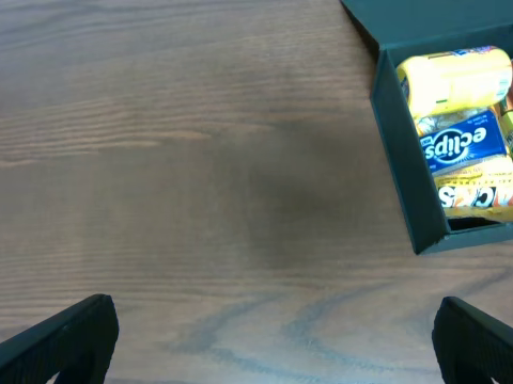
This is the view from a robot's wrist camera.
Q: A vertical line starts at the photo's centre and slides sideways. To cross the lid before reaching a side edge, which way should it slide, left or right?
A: right
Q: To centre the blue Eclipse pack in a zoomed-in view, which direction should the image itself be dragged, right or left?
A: left
